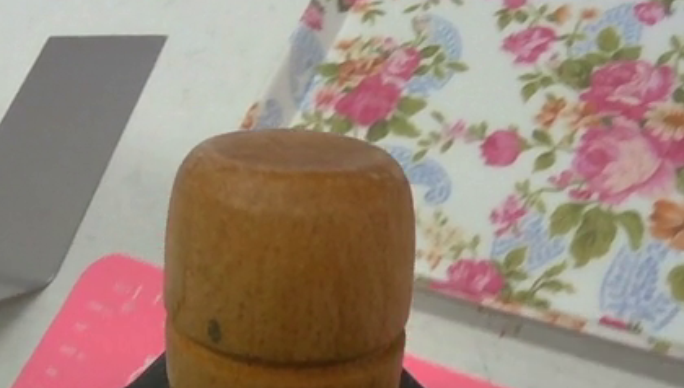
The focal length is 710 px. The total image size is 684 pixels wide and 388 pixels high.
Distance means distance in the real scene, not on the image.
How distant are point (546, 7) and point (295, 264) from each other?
24.8 centimetres

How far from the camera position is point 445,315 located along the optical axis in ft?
0.754

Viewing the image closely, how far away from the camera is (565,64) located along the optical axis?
0.272m

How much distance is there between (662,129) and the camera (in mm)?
247

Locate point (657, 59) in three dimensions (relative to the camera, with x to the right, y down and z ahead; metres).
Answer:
(0.111, -0.047, 0.263)

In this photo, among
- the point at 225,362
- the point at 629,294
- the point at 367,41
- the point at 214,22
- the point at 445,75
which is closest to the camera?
the point at 225,362

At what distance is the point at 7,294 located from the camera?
0.274 meters

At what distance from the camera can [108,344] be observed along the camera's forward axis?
252mm

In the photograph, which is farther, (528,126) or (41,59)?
(41,59)

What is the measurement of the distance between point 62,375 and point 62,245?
5.9 centimetres

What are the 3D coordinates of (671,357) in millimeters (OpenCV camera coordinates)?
(93, 46, 201)

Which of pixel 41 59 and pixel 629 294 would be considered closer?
pixel 629 294

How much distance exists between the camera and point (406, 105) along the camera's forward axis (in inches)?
10.98

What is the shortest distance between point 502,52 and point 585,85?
0.115ft

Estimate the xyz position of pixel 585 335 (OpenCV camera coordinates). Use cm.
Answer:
(7.3, 4.3, 21.5)

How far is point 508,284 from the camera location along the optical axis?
228 millimetres

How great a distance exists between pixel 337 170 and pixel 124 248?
0.722 ft

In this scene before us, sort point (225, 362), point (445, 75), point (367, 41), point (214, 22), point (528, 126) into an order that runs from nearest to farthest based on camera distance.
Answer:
point (225, 362), point (528, 126), point (445, 75), point (367, 41), point (214, 22)

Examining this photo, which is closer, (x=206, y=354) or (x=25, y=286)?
(x=206, y=354)

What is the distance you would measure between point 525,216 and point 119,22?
22.8 cm

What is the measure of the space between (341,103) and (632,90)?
10.6cm

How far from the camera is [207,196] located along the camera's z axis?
7.3 centimetres

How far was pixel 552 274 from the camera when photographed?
22.7cm
